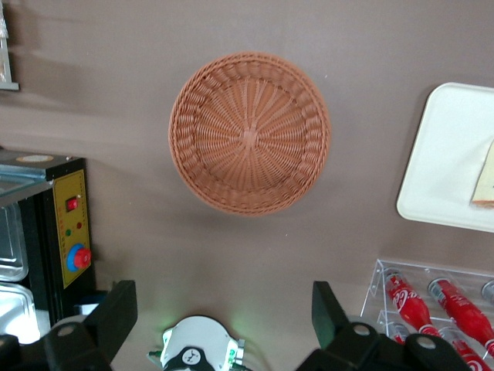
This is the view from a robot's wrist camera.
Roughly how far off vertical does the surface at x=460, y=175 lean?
Roughly 90 degrees.

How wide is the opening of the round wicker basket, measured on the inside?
Roughly 28cm.

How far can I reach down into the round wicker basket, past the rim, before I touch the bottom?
Roughly 5cm.

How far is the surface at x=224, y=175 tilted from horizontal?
Roughly 2 degrees.

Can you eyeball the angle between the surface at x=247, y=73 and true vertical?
Roughly 39 degrees.

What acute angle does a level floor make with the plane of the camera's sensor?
Roughly 17 degrees.

